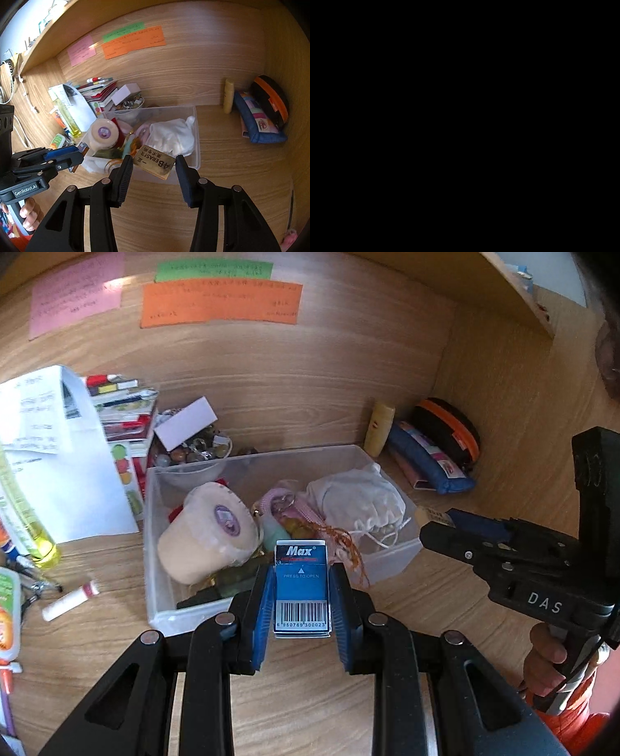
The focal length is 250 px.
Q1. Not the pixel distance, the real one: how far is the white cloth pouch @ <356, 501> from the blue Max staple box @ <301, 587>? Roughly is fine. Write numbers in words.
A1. Thirteen centimetres

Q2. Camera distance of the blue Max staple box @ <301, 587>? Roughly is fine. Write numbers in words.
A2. Twelve centimetres

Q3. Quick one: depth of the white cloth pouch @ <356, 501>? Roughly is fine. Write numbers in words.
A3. Twenty-three centimetres

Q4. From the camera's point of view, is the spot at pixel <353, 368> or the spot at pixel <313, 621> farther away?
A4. The spot at pixel <353, 368>

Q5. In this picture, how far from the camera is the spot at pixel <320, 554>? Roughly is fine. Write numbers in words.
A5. Thirteen centimetres

